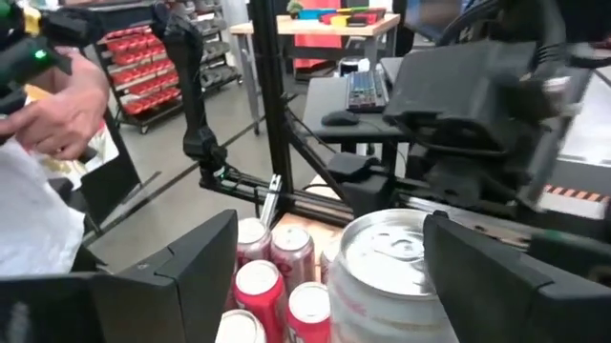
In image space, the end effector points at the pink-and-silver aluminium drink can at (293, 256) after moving down.
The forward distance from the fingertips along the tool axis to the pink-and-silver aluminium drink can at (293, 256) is 27 centimeters.
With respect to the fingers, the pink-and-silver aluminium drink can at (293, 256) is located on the left.
